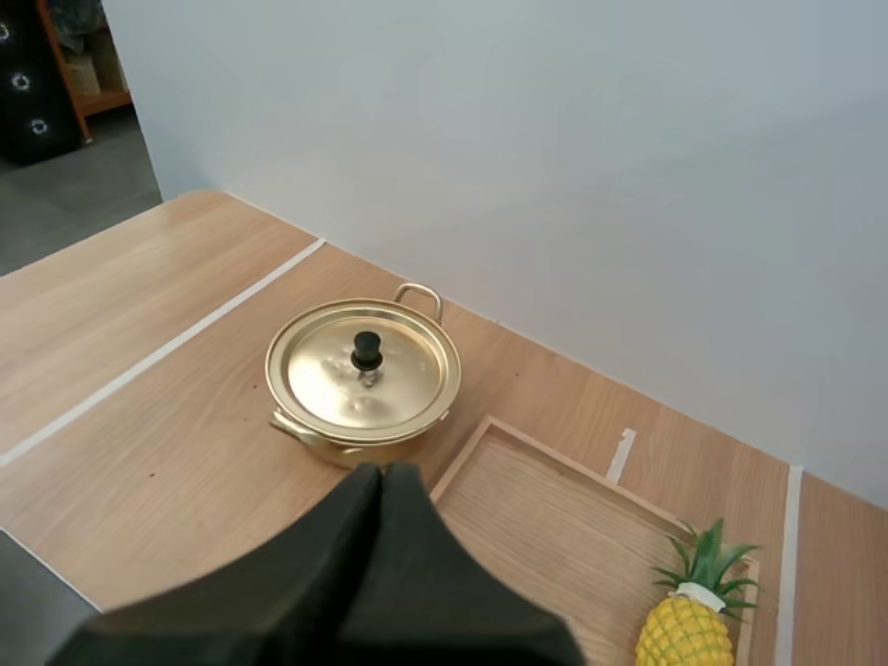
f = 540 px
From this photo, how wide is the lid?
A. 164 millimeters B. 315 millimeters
A.

